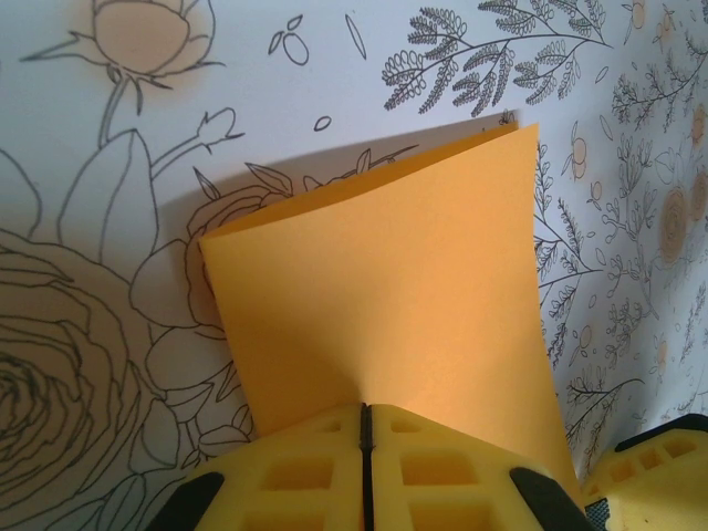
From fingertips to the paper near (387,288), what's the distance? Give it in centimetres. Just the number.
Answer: 3.0
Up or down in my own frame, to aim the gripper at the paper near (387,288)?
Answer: up
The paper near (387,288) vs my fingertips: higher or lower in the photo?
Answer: higher
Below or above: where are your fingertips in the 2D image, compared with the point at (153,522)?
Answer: above
